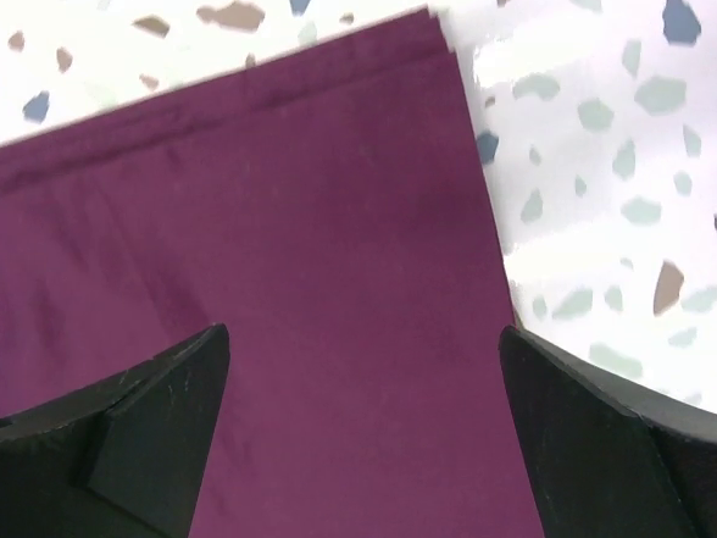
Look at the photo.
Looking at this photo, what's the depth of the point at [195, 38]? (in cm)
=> 22.4
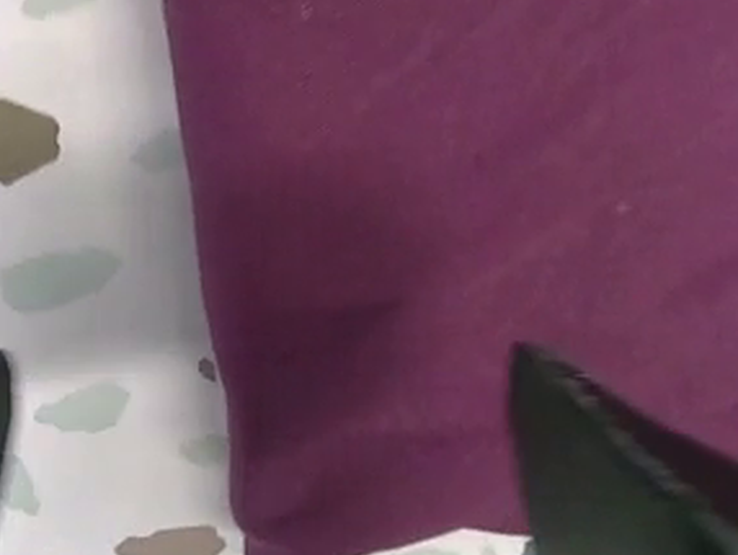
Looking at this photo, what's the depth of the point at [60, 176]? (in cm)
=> 17.5
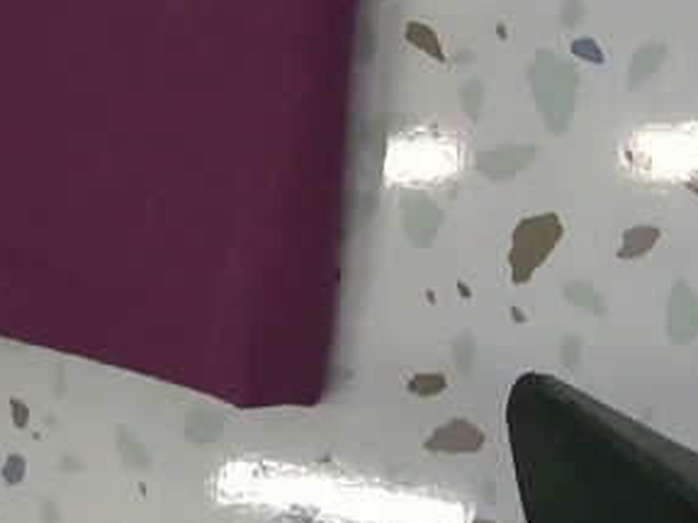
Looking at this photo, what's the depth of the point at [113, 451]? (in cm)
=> 39.3
